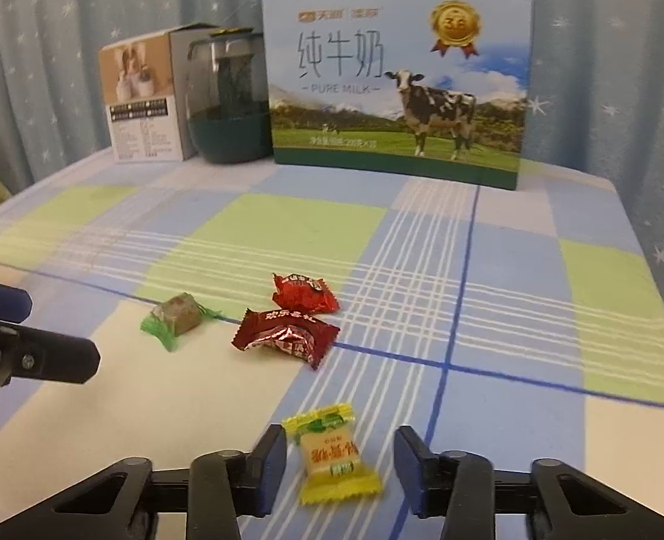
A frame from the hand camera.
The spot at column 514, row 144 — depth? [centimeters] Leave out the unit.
38.6
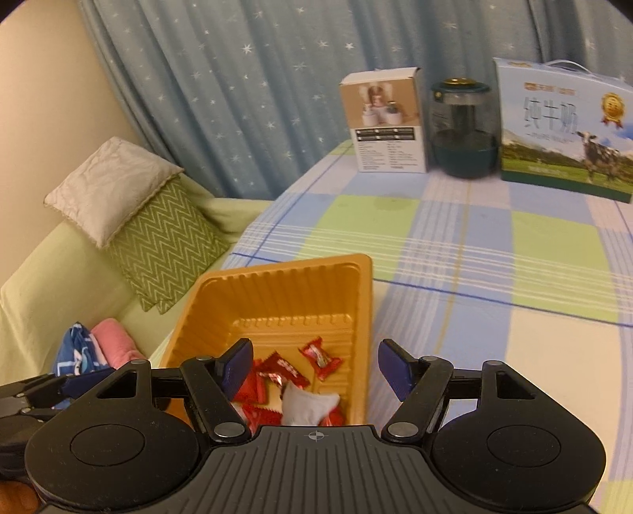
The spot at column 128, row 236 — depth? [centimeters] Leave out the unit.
86.9
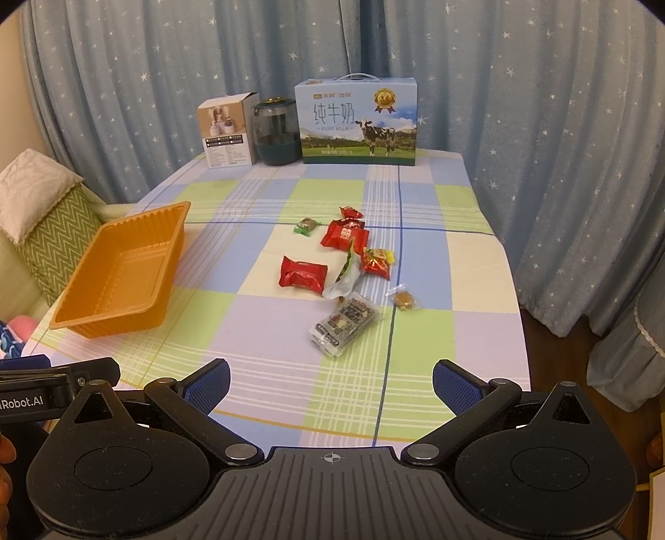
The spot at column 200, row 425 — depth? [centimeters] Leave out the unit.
6.5
